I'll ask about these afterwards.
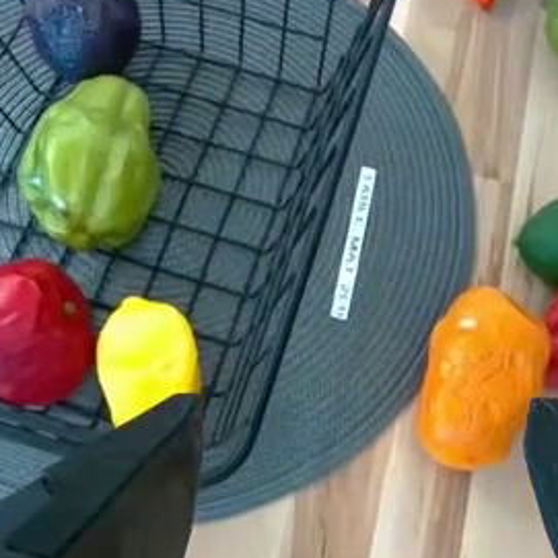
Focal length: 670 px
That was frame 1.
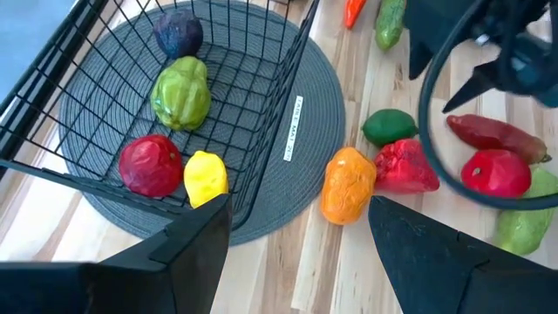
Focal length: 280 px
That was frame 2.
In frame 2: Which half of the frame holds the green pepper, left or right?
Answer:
left
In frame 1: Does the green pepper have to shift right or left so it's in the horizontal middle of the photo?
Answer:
right
